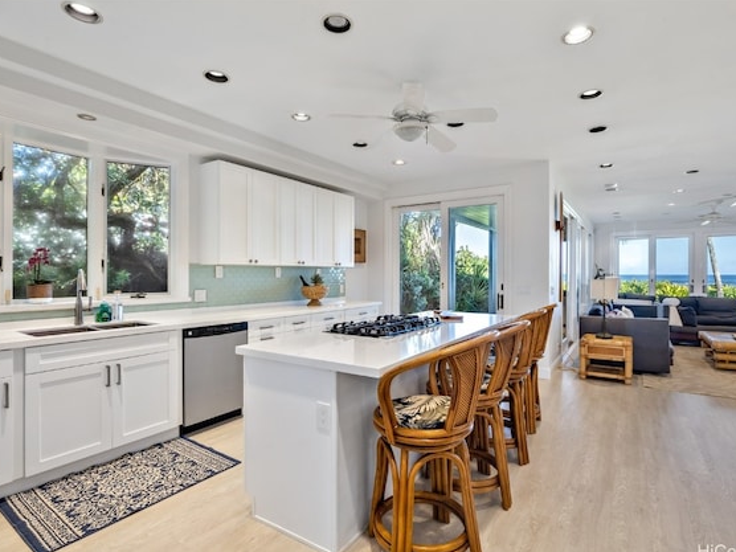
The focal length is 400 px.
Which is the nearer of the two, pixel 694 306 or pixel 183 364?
pixel 183 364

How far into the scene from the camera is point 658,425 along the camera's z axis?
3201mm

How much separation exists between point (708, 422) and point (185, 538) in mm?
3927

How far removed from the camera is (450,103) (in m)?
3.05

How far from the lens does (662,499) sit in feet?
7.05

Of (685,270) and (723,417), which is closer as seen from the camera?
(723,417)

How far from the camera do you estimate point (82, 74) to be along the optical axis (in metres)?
2.66

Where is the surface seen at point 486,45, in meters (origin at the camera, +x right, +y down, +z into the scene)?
(0.69, -1.33, 2.30)

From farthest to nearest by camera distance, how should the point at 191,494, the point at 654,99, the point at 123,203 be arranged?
1. the point at 123,203
2. the point at 654,99
3. the point at 191,494

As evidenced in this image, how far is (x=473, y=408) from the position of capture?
1680 millimetres

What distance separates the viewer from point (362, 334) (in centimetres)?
235

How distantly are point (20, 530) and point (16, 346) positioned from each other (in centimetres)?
92

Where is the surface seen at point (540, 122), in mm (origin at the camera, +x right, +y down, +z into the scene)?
(1501, -1332, 3437)

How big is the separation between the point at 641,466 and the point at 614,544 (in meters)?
0.95

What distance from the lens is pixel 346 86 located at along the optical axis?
2.82 m

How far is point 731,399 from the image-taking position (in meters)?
3.84

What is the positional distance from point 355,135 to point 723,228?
9.87 meters

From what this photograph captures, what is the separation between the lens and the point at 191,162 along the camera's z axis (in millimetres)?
3921

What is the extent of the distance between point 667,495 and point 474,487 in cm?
112

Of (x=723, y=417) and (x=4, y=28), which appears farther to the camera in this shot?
(x=723, y=417)

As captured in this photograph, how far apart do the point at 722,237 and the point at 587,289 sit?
324cm

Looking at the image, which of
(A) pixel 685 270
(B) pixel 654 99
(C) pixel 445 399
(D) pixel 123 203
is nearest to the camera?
(C) pixel 445 399

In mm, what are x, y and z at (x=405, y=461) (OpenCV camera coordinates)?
(155, 753, 1630)
